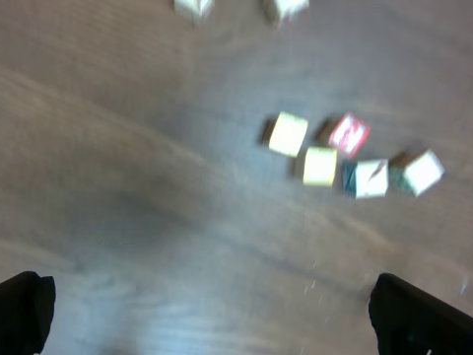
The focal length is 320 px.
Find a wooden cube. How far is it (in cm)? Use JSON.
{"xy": [290, 127], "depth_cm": 30.4}
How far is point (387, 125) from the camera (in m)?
0.34
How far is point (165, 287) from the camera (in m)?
0.35
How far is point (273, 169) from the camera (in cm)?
33.8
